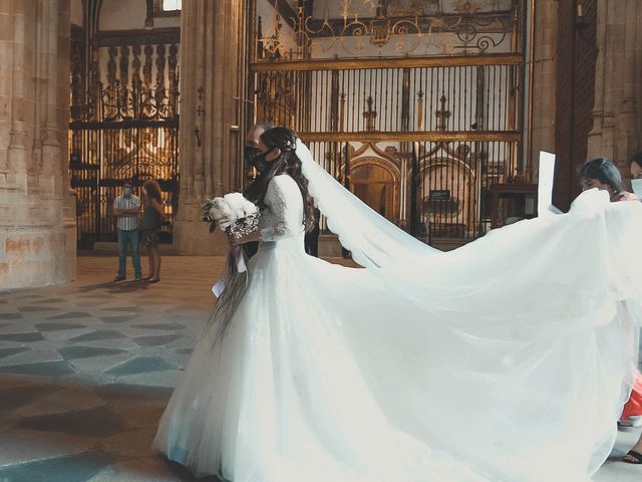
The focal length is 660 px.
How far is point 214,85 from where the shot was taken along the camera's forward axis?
1482 centimetres

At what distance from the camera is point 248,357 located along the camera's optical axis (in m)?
2.69

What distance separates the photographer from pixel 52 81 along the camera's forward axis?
9.18 m

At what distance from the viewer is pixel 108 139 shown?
58.3 ft

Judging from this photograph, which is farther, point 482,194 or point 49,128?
point 482,194

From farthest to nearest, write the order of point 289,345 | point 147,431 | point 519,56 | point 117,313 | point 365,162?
point 365,162 > point 519,56 > point 117,313 > point 147,431 > point 289,345

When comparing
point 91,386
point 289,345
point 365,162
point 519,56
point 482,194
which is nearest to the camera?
point 289,345

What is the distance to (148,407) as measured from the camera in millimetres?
3703

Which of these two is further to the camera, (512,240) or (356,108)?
(356,108)

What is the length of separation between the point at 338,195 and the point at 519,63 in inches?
428

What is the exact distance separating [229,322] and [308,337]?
352 millimetres

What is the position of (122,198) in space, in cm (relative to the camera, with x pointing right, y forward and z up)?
(-286, 948, 62)

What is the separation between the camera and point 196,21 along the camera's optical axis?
586 inches

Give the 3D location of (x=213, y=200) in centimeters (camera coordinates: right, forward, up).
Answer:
(-46, 281, 17)

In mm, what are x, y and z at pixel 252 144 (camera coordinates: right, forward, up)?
(-378, 3619, 533)

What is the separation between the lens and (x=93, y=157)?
17.7m

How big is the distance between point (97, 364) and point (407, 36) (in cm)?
1872

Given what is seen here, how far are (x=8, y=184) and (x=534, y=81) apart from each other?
994 centimetres

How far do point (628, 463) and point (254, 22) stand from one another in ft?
46.8

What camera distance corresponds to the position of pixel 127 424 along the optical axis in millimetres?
3408

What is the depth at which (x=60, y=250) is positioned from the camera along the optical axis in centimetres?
912

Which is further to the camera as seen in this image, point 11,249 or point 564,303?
point 11,249

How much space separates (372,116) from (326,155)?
75.6 inches
